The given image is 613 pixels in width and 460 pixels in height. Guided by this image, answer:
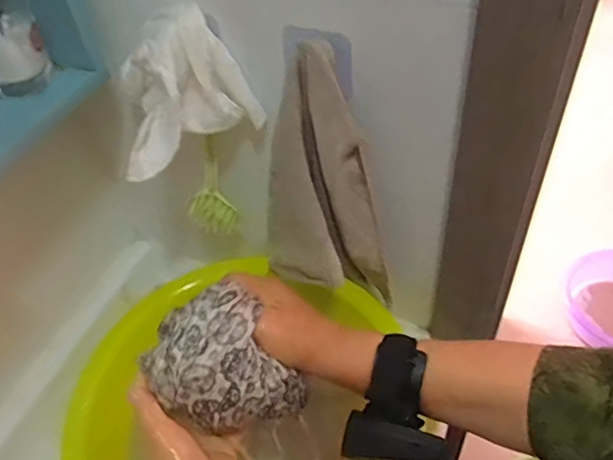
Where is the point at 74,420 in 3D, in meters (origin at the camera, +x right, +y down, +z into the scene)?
(-0.223, 0.184, 0.528)

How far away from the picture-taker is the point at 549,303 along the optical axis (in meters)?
2.098

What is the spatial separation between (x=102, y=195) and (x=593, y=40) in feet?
8.447

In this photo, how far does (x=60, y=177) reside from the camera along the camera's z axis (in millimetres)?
649

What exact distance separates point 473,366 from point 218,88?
0.310 metres

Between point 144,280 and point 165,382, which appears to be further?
point 144,280

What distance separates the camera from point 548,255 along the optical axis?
2.085m

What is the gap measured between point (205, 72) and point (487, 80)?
8.99 inches

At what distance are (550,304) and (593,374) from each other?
1.922m

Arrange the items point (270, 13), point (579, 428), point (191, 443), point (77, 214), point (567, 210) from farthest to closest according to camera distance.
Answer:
point (567, 210)
point (77, 214)
point (270, 13)
point (191, 443)
point (579, 428)

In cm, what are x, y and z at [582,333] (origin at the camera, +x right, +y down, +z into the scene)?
(68.9, 25.9, 137.3)

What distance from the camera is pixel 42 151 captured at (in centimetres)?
63.3

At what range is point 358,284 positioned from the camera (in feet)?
1.990

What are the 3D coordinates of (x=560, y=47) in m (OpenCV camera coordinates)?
(0.169, -0.122, 0.366)

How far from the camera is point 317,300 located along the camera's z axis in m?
0.624

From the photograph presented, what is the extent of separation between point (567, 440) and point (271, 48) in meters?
0.361

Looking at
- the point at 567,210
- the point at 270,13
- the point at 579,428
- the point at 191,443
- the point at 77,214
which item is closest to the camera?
the point at 579,428

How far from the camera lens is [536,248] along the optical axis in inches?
83.23

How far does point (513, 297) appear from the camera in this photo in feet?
7.104

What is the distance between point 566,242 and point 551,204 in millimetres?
157

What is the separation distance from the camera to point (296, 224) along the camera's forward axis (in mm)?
508

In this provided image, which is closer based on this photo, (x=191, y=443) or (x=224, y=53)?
(x=191, y=443)

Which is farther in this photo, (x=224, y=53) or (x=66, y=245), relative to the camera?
(x=66, y=245)
